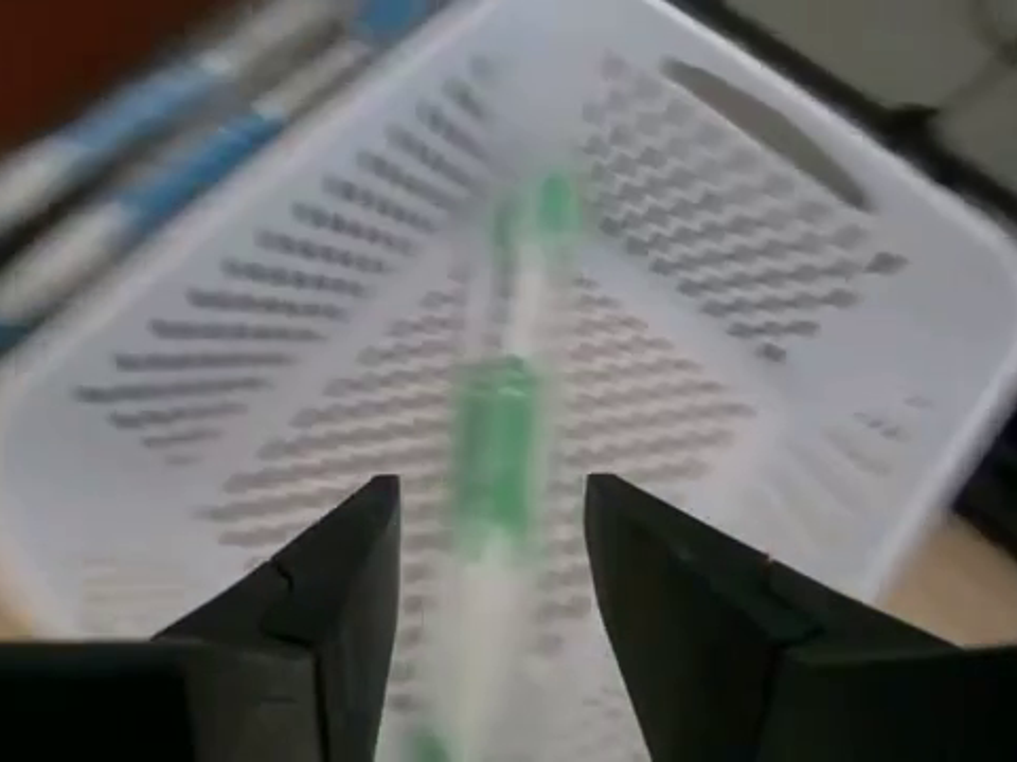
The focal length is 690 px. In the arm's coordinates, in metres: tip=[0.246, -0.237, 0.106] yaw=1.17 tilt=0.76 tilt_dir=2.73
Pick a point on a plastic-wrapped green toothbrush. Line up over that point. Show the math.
Plastic-wrapped green toothbrush: pixel (498, 468)
Spot straight below the gripper: (457, 582)
Error right in the picture: about 0.014 m
Error up in the picture: about 0.034 m
Picture right, in the arm's axes = (cos(yaw), sin(yaw)) = (cos(1.17), sin(1.17)) = (0.390, 0.921)
Picture up, in the arm's axes = (-sin(yaw), cos(yaw)) = (-0.921, 0.390)
Move = error right * picture right + error up * picture up = 0.014 * (0.390, 0.921) + 0.034 * (-0.921, 0.390) = (-0.026, 0.026) m
New position = tip + move = (0.246, -0.237) + (-0.026, 0.026) = (0.220, -0.211) m
Distance to move = sqrt((-0.026)^2 + 0.026^2) = 0.037 m
Lined up before moving (within 0.02 m)? 0.037 >= 0.02, so no
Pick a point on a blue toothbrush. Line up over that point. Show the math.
Blue toothbrush: pixel (28, 180)
Spot straight below the gripper: (457, 582)
Error right in the picture: about -0.137 m
Error up in the picture: about 0.119 m
Picture right, in the arm's axes = (cos(yaw), sin(yaw)) = (cos(1.17), sin(1.17)) = (0.390, 0.921)
Picture up, in the arm's axes = (-sin(yaw), cos(yaw)) = (-0.921, 0.390)
Move = error right * picture right + error up * picture up = -0.137 * (0.390, 0.921) + 0.119 * (-0.921, 0.390) = (-0.163, -0.080) m
New position = tip + move = (0.246, -0.237) + (-0.163, -0.080) = (0.083, -0.317) m
Distance to move = sqrt((-0.163)^2 + (-0.080)^2) = 0.182 m
Lined up before moving (within 0.02 m)? 0.182 >= 0.02, so no
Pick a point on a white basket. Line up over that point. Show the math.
White basket: pixel (810, 329)
Spot straight below the gripper: (457, 582)
Error right in the picture: about 0.097 m
Error up in the picture: about 0.063 m
Picture right, in the arm's axes = (cos(yaw), sin(yaw)) = (cos(1.17), sin(1.17)) = (0.390, 0.921)
Picture up, in the arm's axes = (-sin(yaw), cos(yaw)) = (-0.921, 0.390)
Move = error right * picture right + error up * picture up = 0.097 * (0.390, 0.921) + 0.063 * (-0.921, 0.390) = (-0.020, 0.114) m
New position = tip + move = (0.246, -0.237) + (-0.020, 0.114) = (0.226, -0.123) m
Distance to move = sqrt((-0.020)^2 + 0.114^2) = 0.116 m
Lined up before moving (within 0.02 m)? 0.116 >= 0.02, so no
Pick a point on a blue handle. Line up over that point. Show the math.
Blue handle: pixel (159, 197)
Spot straight below the gripper: (457, 582)
Error right in the picture: about -0.088 m
Error up in the picture: about 0.103 m
Picture right, in the arm's axes = (cos(yaw), sin(yaw)) = (cos(1.17), sin(1.17)) = (0.390, 0.921)
Picture up, in the arm's axes = (-sin(yaw), cos(yaw)) = (-0.921, 0.390)
Move = error right * picture right + error up * picture up = -0.088 * (0.390, 0.921) + 0.103 * (-0.921, 0.390) = (-0.129, -0.041) m
New position = tip + move = (0.246, -0.237) + (-0.129, -0.041) = (0.117, -0.278) m
Distance to move = sqrt((-0.129)^2 + (-0.041)^2) = 0.135 m
Lined up before moving (within 0.02 m)? 0.135 >= 0.02, so no
